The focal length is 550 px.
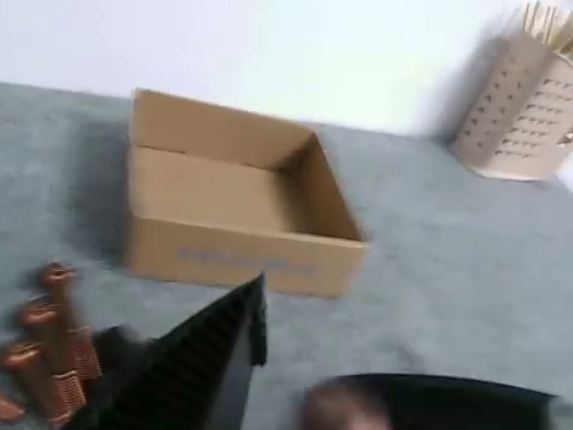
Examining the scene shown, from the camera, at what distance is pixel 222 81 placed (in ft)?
1.671

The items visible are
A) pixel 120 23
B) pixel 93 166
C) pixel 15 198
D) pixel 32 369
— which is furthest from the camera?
pixel 120 23

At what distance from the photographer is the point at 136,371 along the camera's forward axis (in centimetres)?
10.2

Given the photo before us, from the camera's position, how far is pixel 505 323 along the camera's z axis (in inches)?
17.13

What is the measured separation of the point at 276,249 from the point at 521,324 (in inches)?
8.99

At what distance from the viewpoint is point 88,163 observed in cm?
39.9

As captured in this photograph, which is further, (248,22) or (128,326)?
(248,22)

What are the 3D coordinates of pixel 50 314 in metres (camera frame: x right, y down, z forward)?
(-0.120, 0.051, 0.282)

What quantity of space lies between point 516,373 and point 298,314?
0.166 m

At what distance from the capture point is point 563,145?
0.598 m

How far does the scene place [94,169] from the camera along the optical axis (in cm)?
39.6

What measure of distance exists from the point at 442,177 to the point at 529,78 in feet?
0.427

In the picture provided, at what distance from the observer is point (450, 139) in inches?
25.75

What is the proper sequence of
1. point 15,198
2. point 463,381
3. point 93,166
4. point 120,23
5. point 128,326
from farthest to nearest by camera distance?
point 120,23 > point 93,166 > point 15,198 > point 128,326 > point 463,381

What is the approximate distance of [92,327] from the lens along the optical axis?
295 mm

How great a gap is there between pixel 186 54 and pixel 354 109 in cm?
19.0

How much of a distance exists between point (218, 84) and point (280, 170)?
0.343ft

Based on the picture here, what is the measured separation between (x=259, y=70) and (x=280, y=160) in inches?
3.85

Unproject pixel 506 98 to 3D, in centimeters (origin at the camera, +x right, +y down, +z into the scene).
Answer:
(22.5, -12.0, 56.5)

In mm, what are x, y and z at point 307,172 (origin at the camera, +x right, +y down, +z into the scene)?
(18, -36, 467)

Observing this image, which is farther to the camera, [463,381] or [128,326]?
[128,326]

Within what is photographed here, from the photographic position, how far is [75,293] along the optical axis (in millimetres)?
307

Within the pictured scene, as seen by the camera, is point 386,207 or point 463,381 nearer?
point 463,381
